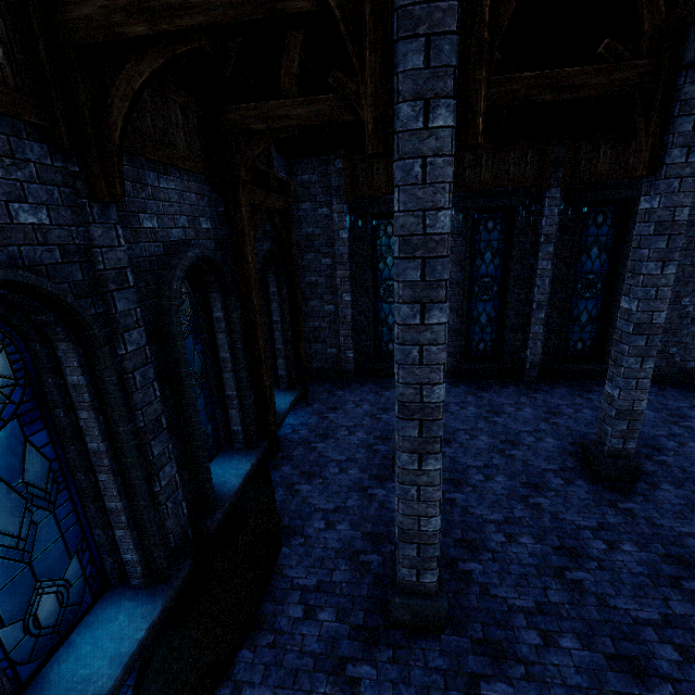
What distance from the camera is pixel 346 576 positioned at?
5.18m

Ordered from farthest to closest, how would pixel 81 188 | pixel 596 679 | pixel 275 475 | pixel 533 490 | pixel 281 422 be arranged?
pixel 281 422 > pixel 275 475 > pixel 533 490 > pixel 596 679 > pixel 81 188

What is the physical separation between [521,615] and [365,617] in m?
2.04

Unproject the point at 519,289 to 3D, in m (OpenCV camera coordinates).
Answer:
(5.31, -1.79, 10.72)

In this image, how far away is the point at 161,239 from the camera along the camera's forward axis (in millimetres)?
4824

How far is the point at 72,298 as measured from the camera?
3205 mm

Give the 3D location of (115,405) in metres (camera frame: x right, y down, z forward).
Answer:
(-2.49, 0.62, 3.74)

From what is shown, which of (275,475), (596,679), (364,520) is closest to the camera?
(596,679)

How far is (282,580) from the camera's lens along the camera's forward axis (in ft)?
16.9

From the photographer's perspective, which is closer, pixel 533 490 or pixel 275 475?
pixel 533 490

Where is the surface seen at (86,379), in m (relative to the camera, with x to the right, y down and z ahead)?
(-2.70, 0.33, 3.59)

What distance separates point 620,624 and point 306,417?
7275 millimetres

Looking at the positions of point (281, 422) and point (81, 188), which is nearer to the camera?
point (81, 188)

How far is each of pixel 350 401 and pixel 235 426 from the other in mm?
4288

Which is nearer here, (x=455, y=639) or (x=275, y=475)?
(x=455, y=639)

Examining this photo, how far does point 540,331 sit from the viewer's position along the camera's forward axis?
10758 millimetres

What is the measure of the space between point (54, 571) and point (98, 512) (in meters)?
0.63

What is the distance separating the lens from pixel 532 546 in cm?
550

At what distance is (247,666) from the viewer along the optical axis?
4141mm

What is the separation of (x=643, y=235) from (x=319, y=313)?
8.30 meters

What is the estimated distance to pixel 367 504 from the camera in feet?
21.5

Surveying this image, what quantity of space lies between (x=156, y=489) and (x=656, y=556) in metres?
7.35

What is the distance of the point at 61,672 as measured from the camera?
3580mm
